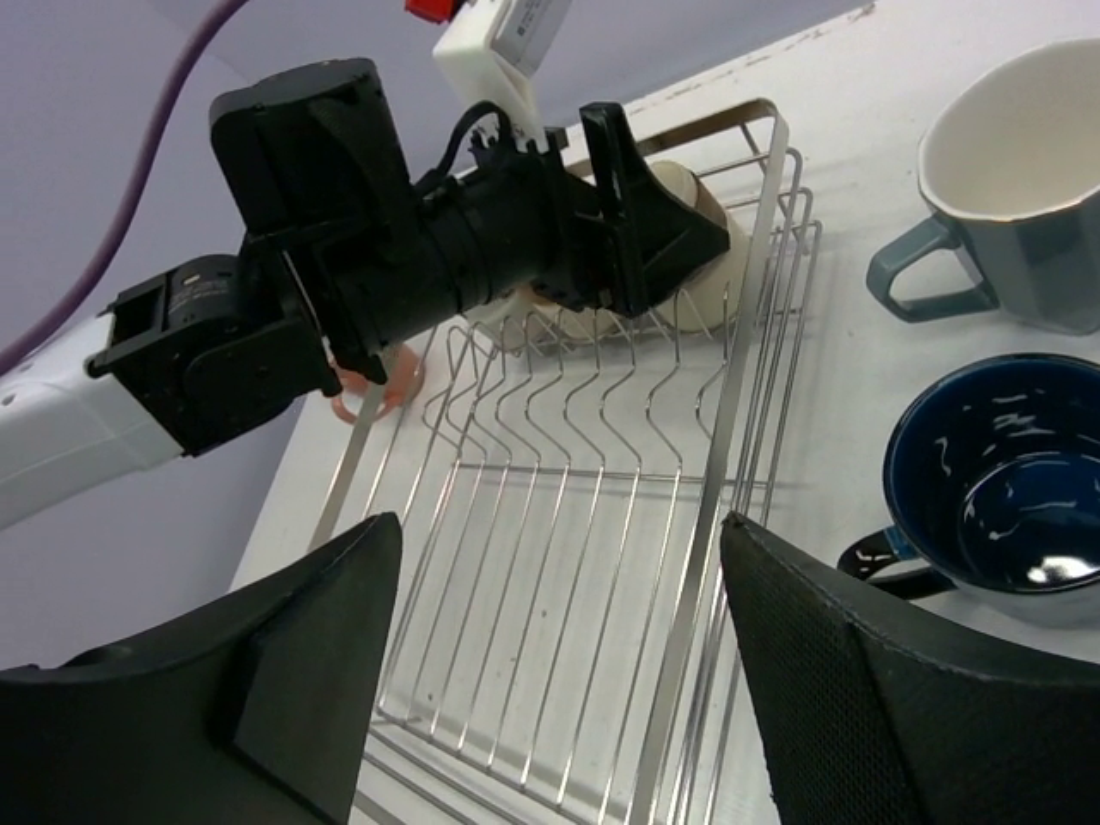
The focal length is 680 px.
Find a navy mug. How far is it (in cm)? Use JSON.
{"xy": [990, 471], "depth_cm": 30.2}
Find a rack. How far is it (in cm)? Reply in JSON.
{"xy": [562, 669], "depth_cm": 43.3}
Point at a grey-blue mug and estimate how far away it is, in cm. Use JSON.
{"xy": [1009, 155], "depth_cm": 27.8}
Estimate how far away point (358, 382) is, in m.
0.630
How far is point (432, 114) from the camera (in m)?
0.793
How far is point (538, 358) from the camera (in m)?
0.577
